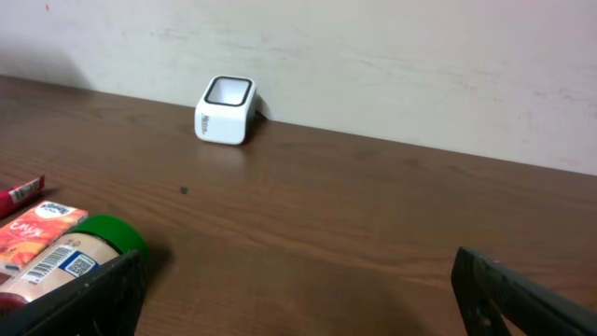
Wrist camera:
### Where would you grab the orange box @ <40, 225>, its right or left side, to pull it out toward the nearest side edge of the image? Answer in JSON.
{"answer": "left"}

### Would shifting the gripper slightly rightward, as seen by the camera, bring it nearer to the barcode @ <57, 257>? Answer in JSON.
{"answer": "no"}

